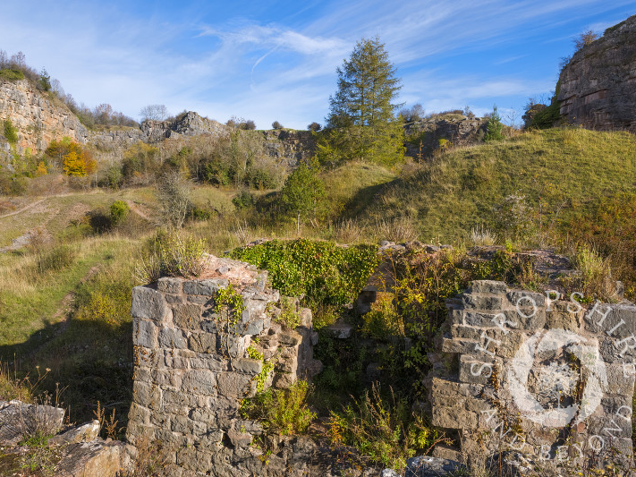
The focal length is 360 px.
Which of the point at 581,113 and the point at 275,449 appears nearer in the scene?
the point at 275,449

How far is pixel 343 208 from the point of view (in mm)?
17097

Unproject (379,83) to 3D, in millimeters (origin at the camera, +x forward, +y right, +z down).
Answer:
(24526, 4186, -10586)

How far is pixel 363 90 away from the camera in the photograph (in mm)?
24620

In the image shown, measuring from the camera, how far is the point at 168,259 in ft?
16.9

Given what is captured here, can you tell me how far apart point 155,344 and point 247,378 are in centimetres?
135

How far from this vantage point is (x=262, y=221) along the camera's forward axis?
1581 cm

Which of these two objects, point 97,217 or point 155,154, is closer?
point 97,217

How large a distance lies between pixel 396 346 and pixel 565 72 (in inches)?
948

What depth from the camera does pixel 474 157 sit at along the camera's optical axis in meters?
16.3

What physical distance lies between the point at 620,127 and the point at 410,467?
23367mm

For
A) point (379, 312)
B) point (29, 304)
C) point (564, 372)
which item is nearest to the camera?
point (564, 372)

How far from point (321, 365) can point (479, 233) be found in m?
8.38

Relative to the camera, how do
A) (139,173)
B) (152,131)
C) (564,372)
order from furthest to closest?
(152,131), (139,173), (564,372)

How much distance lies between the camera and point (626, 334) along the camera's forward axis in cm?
387

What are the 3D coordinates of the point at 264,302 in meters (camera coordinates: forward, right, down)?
(4.92, -0.75, 0.88)

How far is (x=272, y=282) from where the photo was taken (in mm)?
6700

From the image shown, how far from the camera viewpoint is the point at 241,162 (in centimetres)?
2832

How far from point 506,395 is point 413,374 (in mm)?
2030

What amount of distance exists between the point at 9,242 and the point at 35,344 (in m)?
13.7

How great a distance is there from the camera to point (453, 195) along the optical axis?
1455 cm

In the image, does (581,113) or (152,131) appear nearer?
(581,113)

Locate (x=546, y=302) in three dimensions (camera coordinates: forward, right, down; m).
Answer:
(4.09, 2.55, 0.71)
